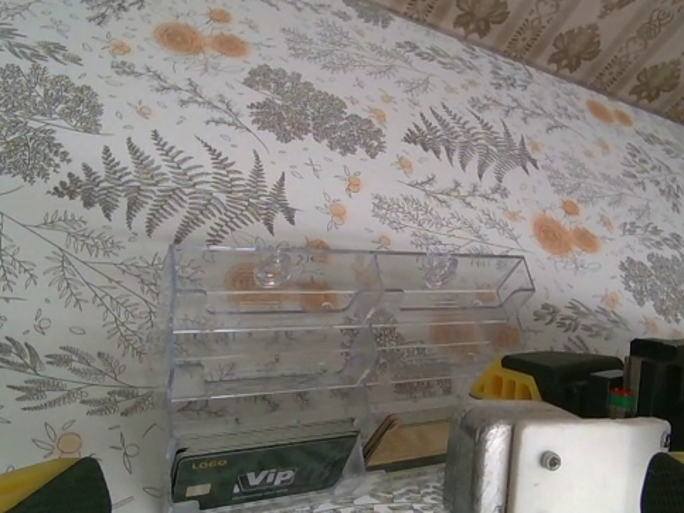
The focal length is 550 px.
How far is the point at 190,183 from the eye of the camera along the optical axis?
38.8 centimetres

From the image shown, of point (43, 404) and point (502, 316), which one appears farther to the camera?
point (502, 316)

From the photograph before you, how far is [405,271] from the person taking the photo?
41.4 cm

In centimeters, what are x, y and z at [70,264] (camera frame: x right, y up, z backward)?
(-15.7, -0.5, -32.4)

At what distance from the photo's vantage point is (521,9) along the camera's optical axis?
2.153 feet

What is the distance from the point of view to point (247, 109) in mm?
449

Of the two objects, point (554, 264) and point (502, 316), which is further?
point (554, 264)

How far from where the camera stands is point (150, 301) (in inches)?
12.95

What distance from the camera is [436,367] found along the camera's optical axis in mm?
376

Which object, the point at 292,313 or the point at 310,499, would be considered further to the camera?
the point at 292,313

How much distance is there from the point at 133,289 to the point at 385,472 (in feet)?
0.60

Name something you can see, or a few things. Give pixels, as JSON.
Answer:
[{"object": "clear plastic case", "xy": [344, 320]}]

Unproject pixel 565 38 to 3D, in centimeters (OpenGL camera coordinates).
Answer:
(28.1, 27.3, -69.0)

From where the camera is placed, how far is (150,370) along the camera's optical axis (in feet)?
1.00

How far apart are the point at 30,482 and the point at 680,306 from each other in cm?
57.6

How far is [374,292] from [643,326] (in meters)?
0.27

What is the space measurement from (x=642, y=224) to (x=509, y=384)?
415 millimetres

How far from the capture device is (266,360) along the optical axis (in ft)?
1.09
